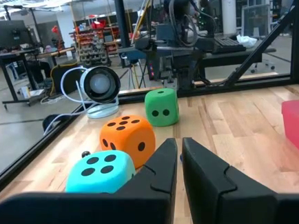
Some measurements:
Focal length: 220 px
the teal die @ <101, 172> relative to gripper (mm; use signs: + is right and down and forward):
-84, 119, 140
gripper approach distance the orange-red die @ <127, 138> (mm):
247
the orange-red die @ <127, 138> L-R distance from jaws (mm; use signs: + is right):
-65
